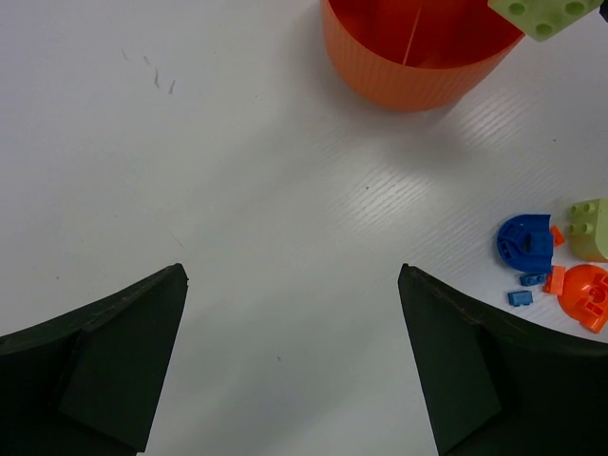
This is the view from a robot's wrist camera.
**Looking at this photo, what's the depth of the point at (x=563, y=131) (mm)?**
I'd say 312 mm.

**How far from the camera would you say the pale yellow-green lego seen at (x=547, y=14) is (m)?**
0.166 m.

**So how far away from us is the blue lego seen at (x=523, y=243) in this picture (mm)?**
It's 298 mm away.

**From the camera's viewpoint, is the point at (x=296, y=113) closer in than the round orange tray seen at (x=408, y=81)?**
No.

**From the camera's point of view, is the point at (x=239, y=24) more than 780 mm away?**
No.

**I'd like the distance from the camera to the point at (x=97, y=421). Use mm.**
Close to 88 mm.

